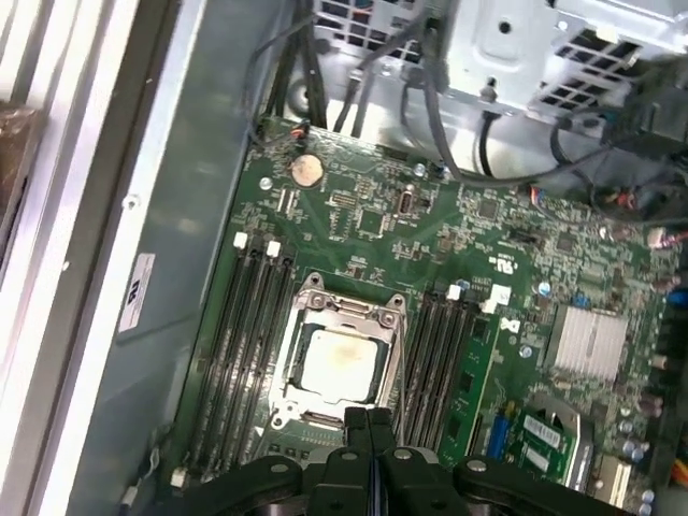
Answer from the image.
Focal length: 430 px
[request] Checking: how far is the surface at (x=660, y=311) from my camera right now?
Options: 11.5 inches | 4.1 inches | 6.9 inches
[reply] 11.5 inches
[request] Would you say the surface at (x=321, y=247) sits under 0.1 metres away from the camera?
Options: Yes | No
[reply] No
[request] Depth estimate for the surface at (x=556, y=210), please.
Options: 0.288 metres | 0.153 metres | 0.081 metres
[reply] 0.288 metres
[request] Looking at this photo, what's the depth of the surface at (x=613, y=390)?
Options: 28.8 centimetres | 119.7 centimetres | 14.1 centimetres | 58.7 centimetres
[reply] 28.8 centimetres
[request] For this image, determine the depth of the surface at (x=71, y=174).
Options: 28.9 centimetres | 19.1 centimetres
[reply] 28.9 centimetres
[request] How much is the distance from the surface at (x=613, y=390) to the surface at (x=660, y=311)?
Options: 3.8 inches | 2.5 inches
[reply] 2.5 inches
